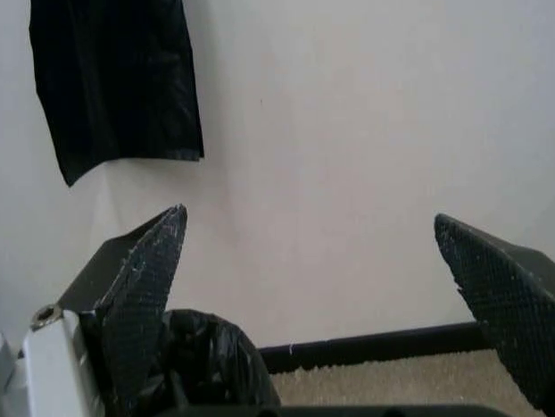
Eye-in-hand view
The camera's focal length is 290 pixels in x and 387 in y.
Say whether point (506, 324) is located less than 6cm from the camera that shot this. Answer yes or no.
no
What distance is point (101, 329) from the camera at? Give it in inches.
approximately 2.6in
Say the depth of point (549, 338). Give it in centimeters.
approximately 7.7cm
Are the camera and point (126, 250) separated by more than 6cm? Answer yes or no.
yes
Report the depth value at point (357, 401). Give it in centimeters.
approximately 58.0cm
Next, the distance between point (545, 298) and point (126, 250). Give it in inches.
approximately 4.6in
